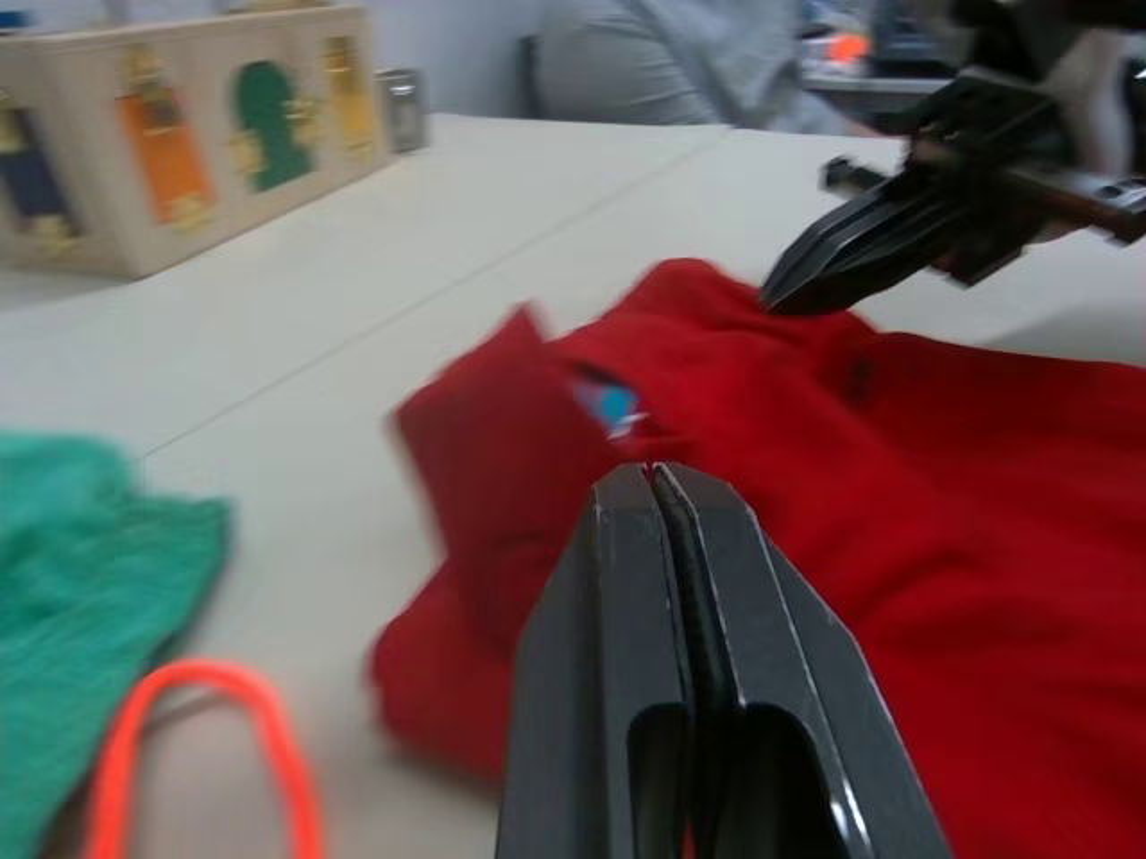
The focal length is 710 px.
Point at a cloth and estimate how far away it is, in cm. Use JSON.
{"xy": [618, 61], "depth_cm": 85.4}
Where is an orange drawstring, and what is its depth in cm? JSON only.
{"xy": [237, 680], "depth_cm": 16.9}
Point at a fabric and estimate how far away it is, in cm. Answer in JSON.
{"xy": [878, 451], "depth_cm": 19.4}
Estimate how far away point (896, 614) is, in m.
0.157
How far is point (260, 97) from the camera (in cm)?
45.1
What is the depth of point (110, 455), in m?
0.224
